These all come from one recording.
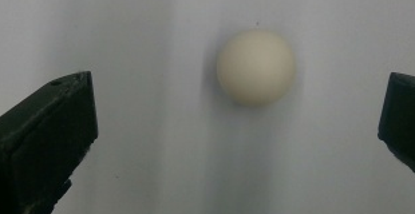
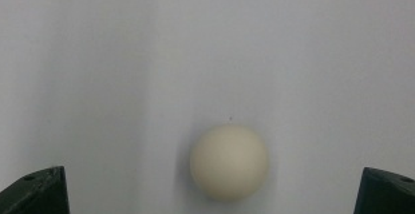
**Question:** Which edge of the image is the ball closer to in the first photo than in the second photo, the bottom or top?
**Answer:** Top

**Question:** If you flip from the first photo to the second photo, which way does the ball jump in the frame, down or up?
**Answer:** Down

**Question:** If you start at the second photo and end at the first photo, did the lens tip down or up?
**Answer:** Down

